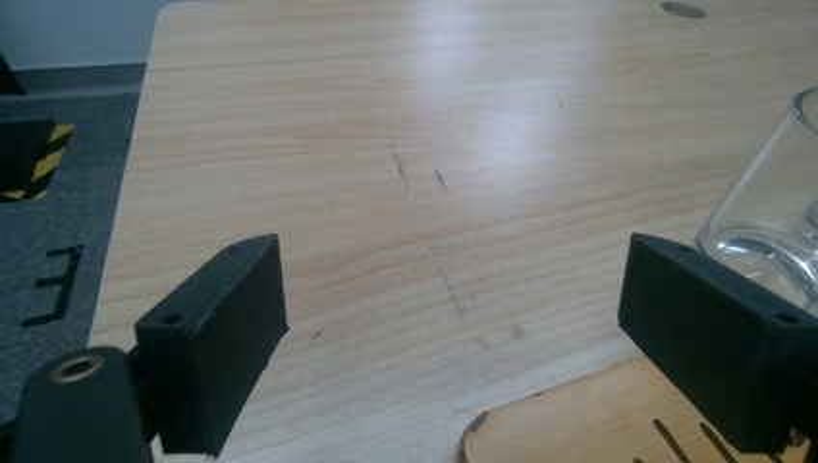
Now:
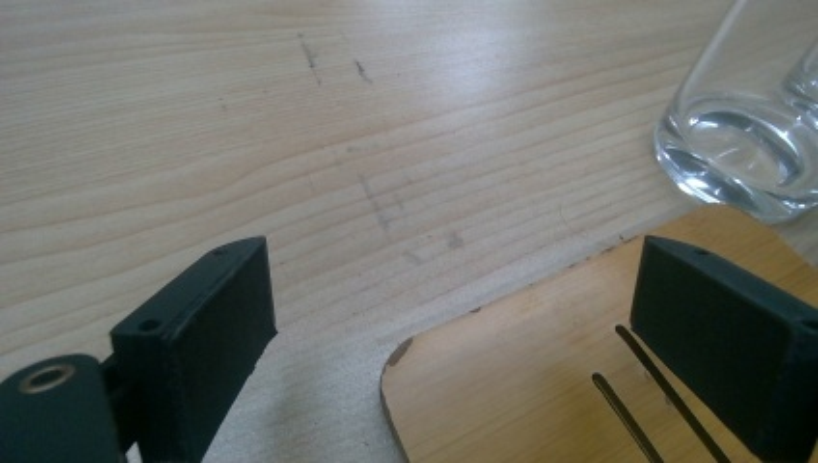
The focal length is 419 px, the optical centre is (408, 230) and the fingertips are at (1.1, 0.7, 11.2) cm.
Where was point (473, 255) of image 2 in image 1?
[533, 346]
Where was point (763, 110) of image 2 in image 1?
[783, 241]
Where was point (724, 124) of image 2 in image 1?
[749, 250]
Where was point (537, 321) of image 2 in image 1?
[588, 408]
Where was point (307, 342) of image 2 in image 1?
[399, 406]
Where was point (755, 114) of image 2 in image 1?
[776, 243]
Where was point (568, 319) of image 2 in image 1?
[613, 409]
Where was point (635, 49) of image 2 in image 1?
[672, 173]
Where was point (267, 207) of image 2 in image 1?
[367, 290]
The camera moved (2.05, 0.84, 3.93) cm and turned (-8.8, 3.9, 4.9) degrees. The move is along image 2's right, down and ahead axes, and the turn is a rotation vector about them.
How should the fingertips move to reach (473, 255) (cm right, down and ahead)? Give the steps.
Match in image 1: (533, 346)
Lens distortion: small
Corrected for the turn = (533, 346) rotated by (8.8, -3.9, -4.9) degrees = (506, 268)
Parallax in x = 506 − 473 = 33 px
Pixels from centre = 506 − 408 = 98 px
Depth = (focal length × move right − pixels from centre × move ahead) / parallax = (419 × 2.05 − 98 × 3.93) / 33 = (858.95 − 385.14) / 33 = 473.81 / 33 = 14.4 cm
Right of the camera = (x − centre x) × depth / focal length = (473 − 408) × 14.4 / 419 = 2.2 cm
Down from the camera = (y − centre y) × depth / focal length = (255 − 230) × 14.4 / 419 = 0.9 cm
From the fingertips = (right, down, depth) − fingertips = (2.2, 0.9, 14.4) − (1.1, 0.7, 11.2) = (1.1, 0.2, 3.2) cm
Would the fingertips close on that exact spot? no
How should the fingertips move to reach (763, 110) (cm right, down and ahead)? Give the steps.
Match in image 1: (783, 241)
Lens distortion: small
Corrected for the turn = (783, 241) rotated by (8.8, -3.9, -4.9) degrees = (736, 148)
Parallax in y = 148 − 110 = 38 px
Pixels from centre = 148 − 230 = -82 px
Depth = (focal length × move down − pixels from centre × move ahead) / parallax = (419 × 0.84 − (-82) × 3.93) / 38 = (351.96 − (-322.26)) / 38 = 674.22 / 38 = 17.7 cm
Right of the camera = (x − centre x) × depth / focal length = (763 − 408) × 17.7 / 419 = 15.0 cm
Down from the camera = (y − centre y) × depth / focal length = (110 − 230) × 17.7 / 419 = -5.1 cm
From the fingertips = (right, down, depth) − fingertips = (15.0, -5.1, 17.7) − (1.1, 0.7, 11.2) = (13.9, -5.8, 6.5) cm
Would the fingertips close on that exact spot? no
